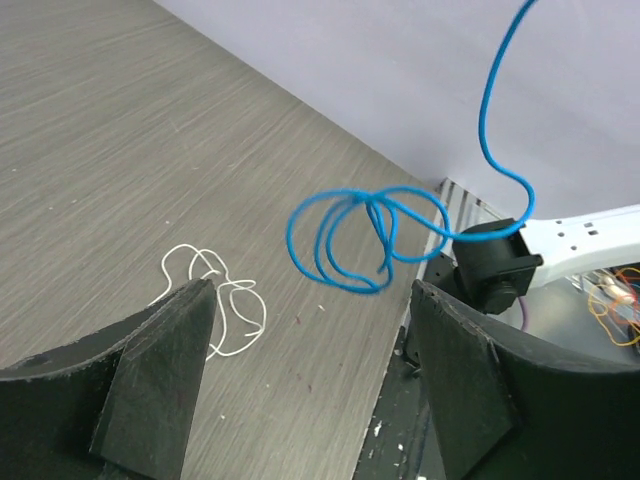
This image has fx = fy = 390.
Q: How far is the surface at (367, 53) from me, looking through this camera?
A: Looking through the camera, the surface at (367, 53) is about 25.4 in away.
Q: I want the one farther from the camera, the surface at (485, 168) or the surface at (248, 365).
A: Of the surface at (485, 168) and the surface at (248, 365), the one sitting further away is the surface at (485, 168).
Q: Which is nearer in depth, the surface at (76, 188) or the surface at (70, 373)?
A: When the surface at (76, 188) and the surface at (70, 373) are compared by distance to the camera, the closer is the surface at (70, 373).
